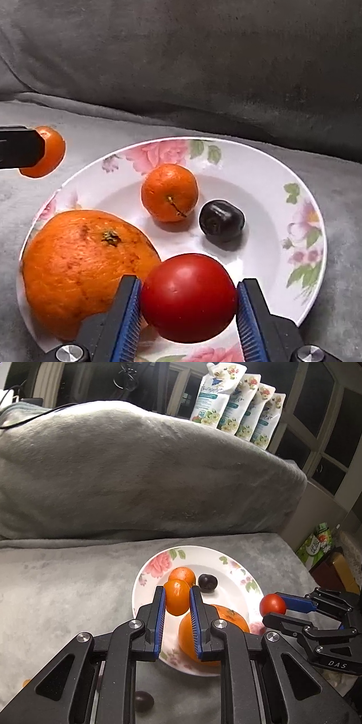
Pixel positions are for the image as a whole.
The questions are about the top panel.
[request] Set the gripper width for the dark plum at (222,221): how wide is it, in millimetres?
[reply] The dark plum at (222,221) is roughly 29 millimetres across.
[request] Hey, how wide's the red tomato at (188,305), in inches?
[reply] The width of the red tomato at (188,305) is 1.2 inches.
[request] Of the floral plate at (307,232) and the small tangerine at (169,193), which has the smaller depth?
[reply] In the comparison between the floral plate at (307,232) and the small tangerine at (169,193), the closer to the camera is the floral plate.
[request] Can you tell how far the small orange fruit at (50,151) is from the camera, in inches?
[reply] Measured from the camera, the small orange fruit at (50,151) is 6.4 inches away.
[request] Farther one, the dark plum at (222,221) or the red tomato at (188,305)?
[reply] In terms of distance to the camera, between the dark plum at (222,221) and the red tomato at (188,305) the larger belongs to the dark plum.
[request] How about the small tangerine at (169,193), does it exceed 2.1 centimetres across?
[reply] Yes.
